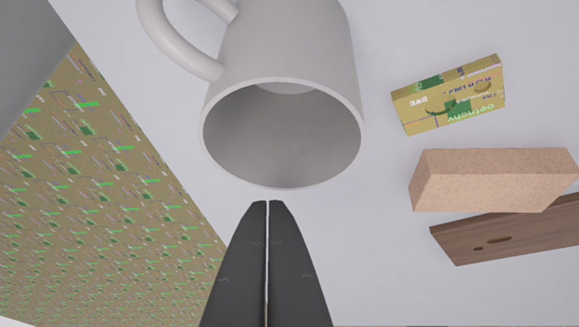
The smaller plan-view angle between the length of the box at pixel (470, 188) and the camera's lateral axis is 3°.
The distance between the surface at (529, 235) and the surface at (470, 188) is 0.17 m.
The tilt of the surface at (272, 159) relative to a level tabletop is 90°.
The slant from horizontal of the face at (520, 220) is 0°.
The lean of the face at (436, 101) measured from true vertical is 90°.
